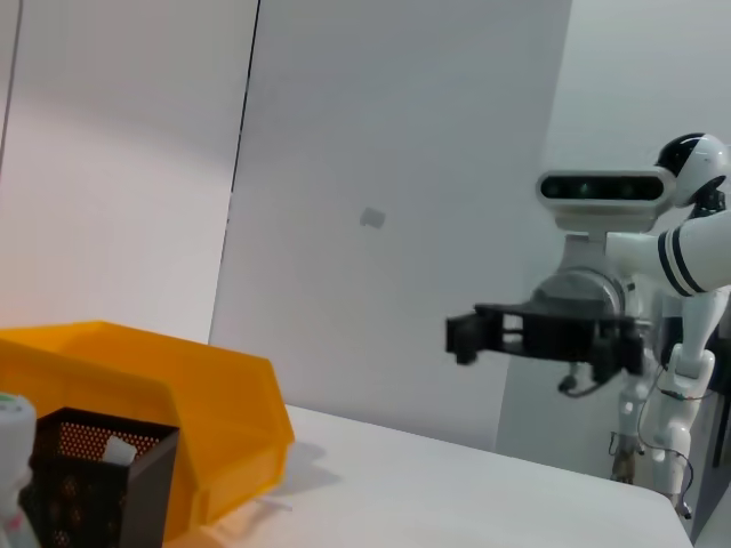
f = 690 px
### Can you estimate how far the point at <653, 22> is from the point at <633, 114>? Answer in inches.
13.1 inches

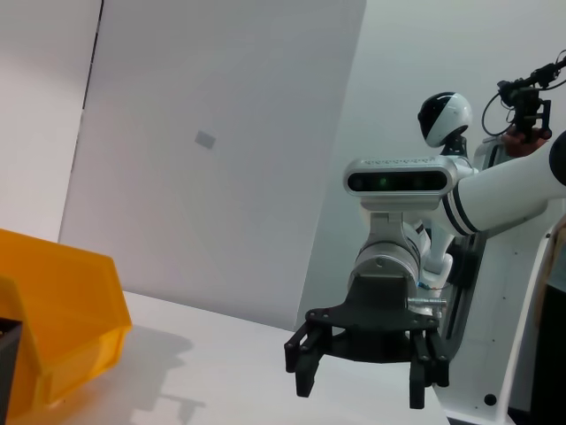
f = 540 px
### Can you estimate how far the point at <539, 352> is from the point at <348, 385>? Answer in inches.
42.6 inches

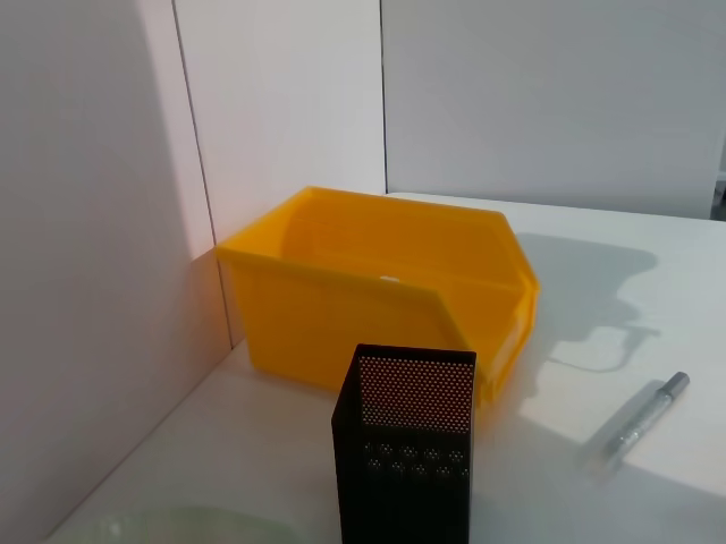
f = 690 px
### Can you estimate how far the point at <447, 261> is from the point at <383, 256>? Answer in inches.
2.3 inches

